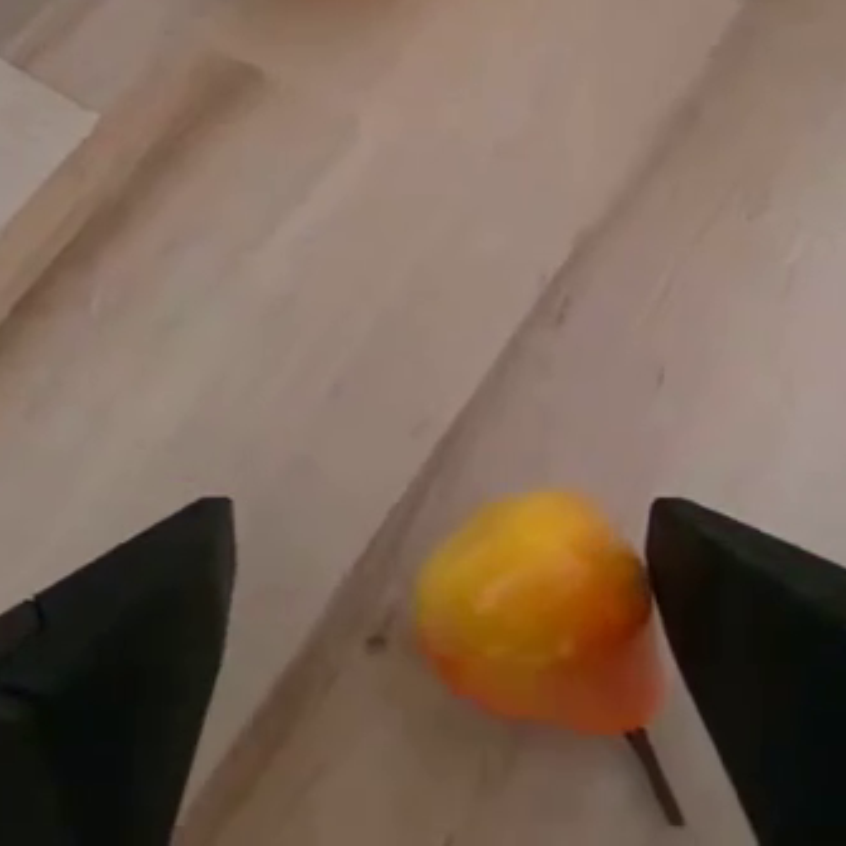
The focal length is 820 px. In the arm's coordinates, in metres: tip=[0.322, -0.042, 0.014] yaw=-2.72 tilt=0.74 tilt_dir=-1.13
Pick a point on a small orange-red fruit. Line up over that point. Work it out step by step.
Small orange-red fruit: pixel (541, 607)
Spot straight below the gripper: (448, 543)
Error right in the image ≈ 0.011 m
Error up in the image ≈ -0.009 m
Image right, in the arm's axes = (cos(yaw), sin(yaw)) = (cos(-2.72), sin(-2.72)) = (-0.912, -0.409)
Image up, in the arm's axes = (-sin(yaw), cos(yaw)) = (0.409, -0.912)
Move = error right * image right + error up * image up = 0.011 * (-0.912, -0.409) + (-0.009) * (0.409, -0.912) = (-0.014, 0.004) m
Target = tip + move = (0.322, -0.042) + (-0.014, 0.004) = (0.308, -0.038) m
Length of the move = sqrt((-0.014)^2 + 0.004^2) = 0.015 m
Lined up before the move (within 0.02 m)? 0.015 < 0.02, so yes
